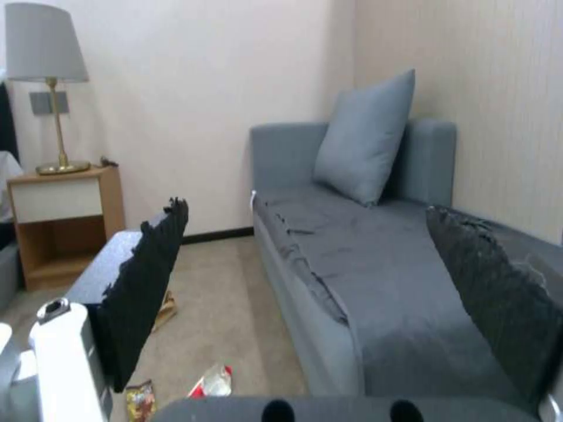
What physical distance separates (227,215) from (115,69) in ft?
3.091

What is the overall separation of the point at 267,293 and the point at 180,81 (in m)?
1.139

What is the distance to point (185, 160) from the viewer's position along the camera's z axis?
1.851 metres

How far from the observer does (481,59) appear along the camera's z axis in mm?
1076

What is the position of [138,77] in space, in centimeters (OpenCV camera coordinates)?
(-86.7, -61.3, 171.2)

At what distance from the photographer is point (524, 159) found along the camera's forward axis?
950 mm

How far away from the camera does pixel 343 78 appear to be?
79.17 inches

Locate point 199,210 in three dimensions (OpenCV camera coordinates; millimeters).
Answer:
(-557, -7, 1920)

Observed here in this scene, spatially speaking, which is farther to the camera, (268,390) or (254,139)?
(254,139)

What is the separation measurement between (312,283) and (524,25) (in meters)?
0.943

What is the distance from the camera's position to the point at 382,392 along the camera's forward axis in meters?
0.538

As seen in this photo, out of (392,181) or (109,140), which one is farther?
(109,140)

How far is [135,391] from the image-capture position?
87.7 cm

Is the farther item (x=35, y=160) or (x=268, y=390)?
(x=35, y=160)

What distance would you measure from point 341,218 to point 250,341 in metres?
0.499

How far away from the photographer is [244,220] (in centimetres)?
201.3

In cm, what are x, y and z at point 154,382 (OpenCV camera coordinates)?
(-41.7, 41.8, 92.6)

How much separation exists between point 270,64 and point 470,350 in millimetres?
1672

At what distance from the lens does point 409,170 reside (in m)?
1.325

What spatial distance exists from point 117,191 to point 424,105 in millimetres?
1738

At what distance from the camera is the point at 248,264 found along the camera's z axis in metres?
1.642

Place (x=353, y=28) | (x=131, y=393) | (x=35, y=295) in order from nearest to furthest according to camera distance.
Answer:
1. (x=131, y=393)
2. (x=35, y=295)
3. (x=353, y=28)

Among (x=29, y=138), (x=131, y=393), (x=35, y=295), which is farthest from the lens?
(x=29, y=138)
